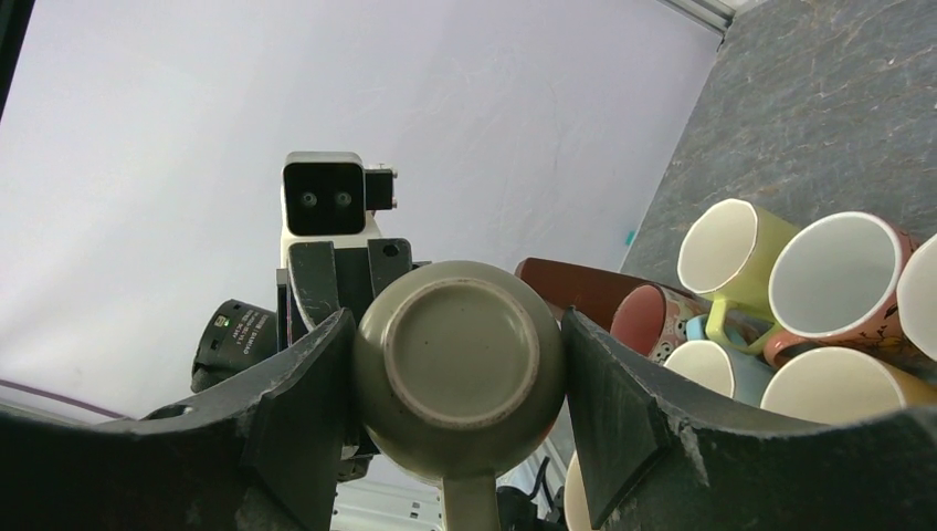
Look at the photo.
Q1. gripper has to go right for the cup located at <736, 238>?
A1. Yep

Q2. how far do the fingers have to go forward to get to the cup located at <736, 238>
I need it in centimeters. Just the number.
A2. 16.9

